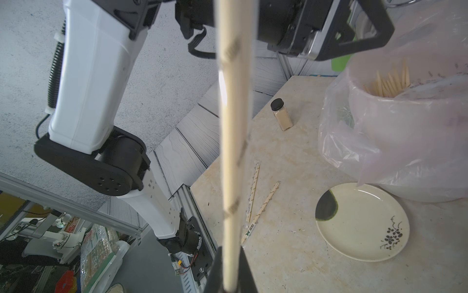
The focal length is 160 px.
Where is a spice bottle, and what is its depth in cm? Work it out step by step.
Position in the image: (278, 108)
Edge pixels: (274, 99), (288, 128)
Size in pixels = sqrt((288 - 274)**2 + (128 - 99)**2) = 32 px
Physical size ~ 10.7 cm
Distance from the camera = focal length * physical size / size in pixels = 160 * 10.7 / 32 = 53.5 cm
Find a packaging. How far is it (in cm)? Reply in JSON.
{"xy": [397, 141], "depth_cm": 19.6}
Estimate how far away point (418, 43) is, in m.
0.245
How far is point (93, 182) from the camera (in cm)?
24.3
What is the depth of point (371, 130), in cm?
21.5
